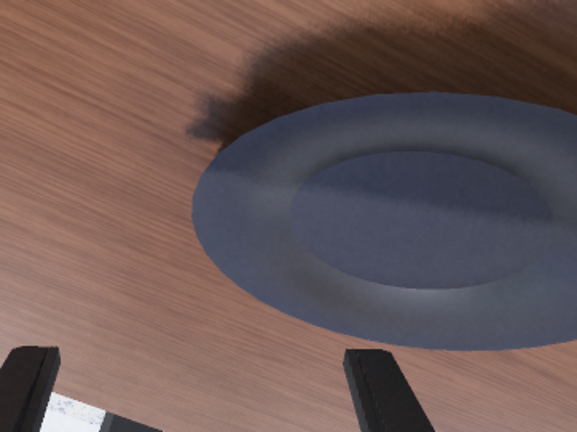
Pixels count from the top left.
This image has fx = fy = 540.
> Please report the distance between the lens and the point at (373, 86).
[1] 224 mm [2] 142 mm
[2] 142 mm
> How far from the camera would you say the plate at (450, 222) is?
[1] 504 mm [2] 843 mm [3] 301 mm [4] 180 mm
[4] 180 mm
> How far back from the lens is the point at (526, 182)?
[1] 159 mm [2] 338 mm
[1] 159 mm
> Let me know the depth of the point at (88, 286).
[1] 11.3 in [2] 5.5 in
[1] 11.3 in
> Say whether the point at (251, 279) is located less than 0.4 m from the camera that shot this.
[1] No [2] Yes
[2] Yes
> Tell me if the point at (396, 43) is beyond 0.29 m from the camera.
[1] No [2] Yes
[1] No
